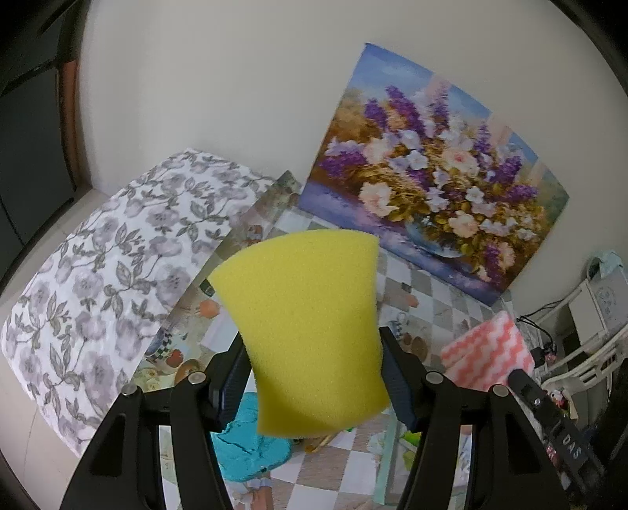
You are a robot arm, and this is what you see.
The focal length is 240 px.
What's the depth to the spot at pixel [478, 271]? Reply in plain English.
The distance between the lens and the spot at pixel [478, 271] is 0.496 m.
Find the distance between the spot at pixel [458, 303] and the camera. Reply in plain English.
The estimated depth of the spot at pixel [458, 303] from the camera is 0.500 m.
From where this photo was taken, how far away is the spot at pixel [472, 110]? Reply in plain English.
The spot at pixel [472, 110] is at a depth of 0.313 m.
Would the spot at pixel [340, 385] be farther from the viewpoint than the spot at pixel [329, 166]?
No.
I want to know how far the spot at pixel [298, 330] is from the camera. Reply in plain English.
The photo places the spot at pixel [298, 330] at a depth of 0.095 m.
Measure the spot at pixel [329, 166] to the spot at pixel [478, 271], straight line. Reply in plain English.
The direct distance between the spot at pixel [329, 166] and the spot at pixel [478, 271] works out to 0.434 m.
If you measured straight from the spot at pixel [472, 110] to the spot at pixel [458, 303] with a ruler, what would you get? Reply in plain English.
Between the spot at pixel [472, 110] and the spot at pixel [458, 303], the distance is 0.434 m.
